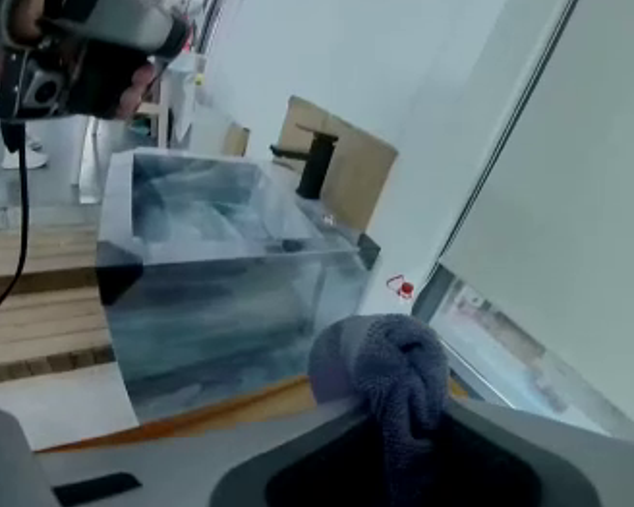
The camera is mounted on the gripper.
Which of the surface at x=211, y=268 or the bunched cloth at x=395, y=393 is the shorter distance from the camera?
the bunched cloth at x=395, y=393

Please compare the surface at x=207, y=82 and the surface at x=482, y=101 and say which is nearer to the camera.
the surface at x=482, y=101

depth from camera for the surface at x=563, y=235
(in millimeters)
487 mm

